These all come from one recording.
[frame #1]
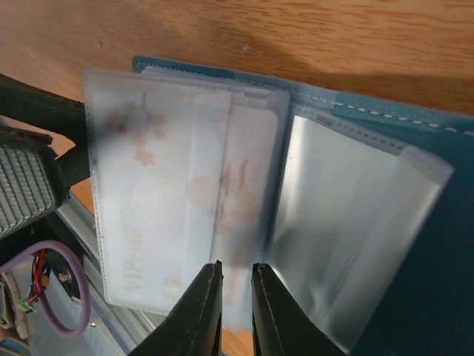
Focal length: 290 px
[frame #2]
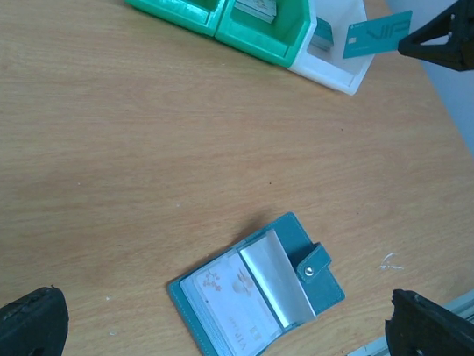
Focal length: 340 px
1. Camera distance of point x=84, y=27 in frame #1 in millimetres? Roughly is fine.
Approximately 166mm.
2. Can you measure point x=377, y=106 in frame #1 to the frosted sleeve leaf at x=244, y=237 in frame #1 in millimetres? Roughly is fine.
Approximately 50mm.
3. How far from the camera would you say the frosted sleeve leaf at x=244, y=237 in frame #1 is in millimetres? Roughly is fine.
87mm, roughly.
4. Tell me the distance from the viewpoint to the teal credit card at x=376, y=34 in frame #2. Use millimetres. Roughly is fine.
Estimated at 471mm.
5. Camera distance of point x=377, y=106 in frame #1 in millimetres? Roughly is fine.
Approximately 71mm.
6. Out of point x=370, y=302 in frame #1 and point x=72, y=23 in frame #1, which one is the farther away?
Point x=72, y=23 in frame #1 sits farther back.
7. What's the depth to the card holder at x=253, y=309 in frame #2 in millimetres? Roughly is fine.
332mm from the camera.
